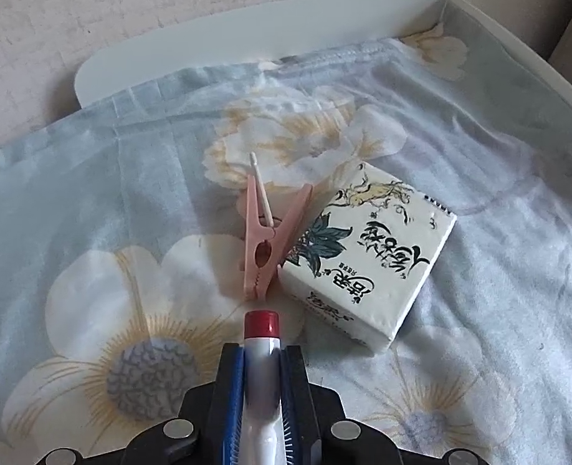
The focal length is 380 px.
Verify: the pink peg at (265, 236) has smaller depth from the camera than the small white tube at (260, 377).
No.
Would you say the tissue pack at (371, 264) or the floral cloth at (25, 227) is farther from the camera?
floral cloth
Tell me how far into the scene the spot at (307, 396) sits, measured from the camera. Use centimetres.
9.2
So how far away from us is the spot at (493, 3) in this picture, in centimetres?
28.6
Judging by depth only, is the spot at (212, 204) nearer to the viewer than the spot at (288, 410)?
No.
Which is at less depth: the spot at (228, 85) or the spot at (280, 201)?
spot at (280, 201)
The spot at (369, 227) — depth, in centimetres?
13.6
